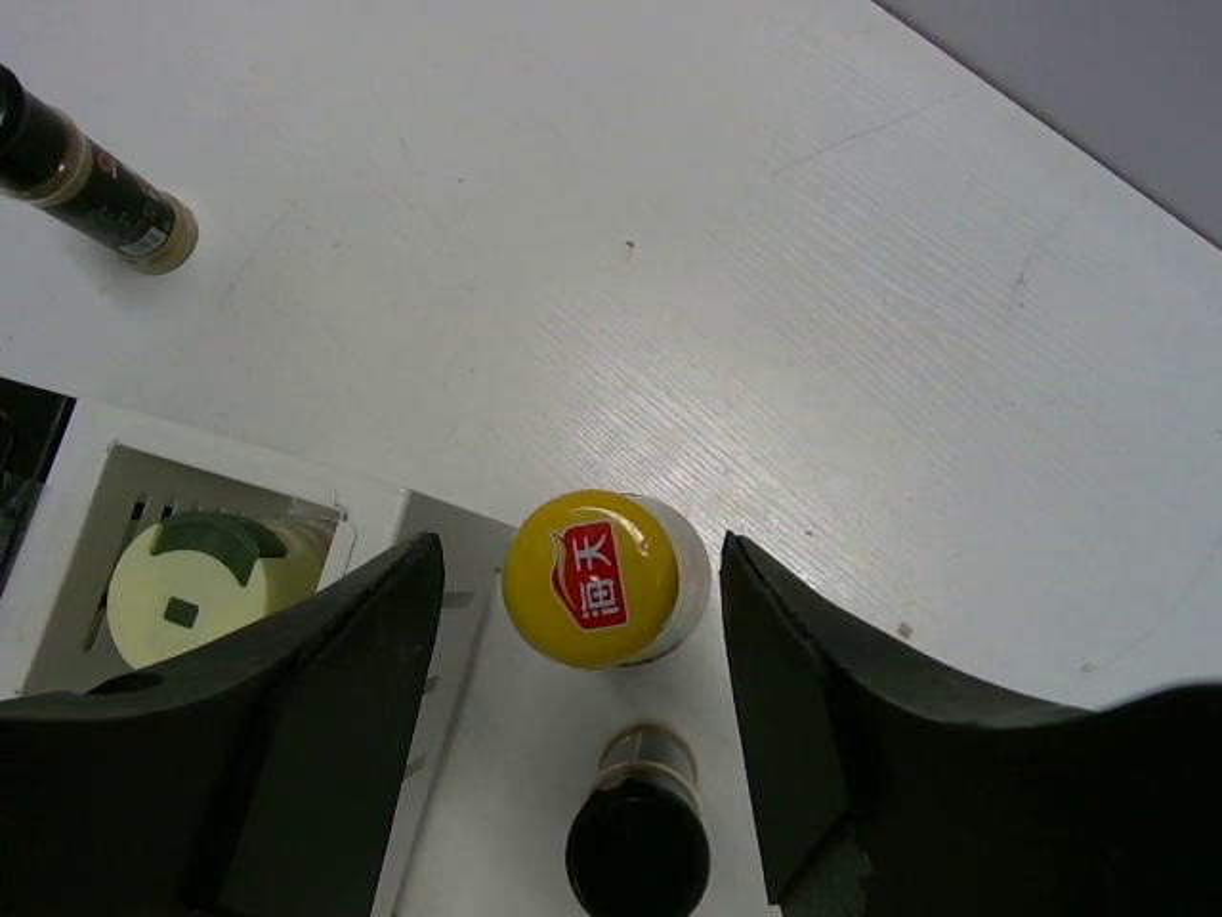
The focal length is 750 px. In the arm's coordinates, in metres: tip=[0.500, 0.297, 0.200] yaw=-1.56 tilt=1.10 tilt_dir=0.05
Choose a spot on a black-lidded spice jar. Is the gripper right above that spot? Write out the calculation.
Black-lidded spice jar: pixel (52, 167)
Going straight down, the gripper lands at: (579, 553)
Gap right in the image: about -0.218 m
Gap up in the image: about 0.158 m
Image right, in the arm's axes = (cos(yaw), sin(yaw)) = (cos(-1.56), sin(-1.56)) = (0.011, -1.000)
Image up, in the arm's axes = (-sin(yaw), cos(yaw)) = (1.000, 0.011)
Move = gap right * image right + gap up * image up = -0.218 * (0.011, -1.000) + 0.158 * (1.000, 0.011) = (0.156, 0.220) m
Goal = tip + move = (0.500, 0.297) + (0.156, 0.220) = (0.656, 0.517) m
Distance to move = sqrt(0.156^2 + 0.220^2) = 0.270 m
Lined up (within 0.02 m)? 0.270 >= 0.02, so no
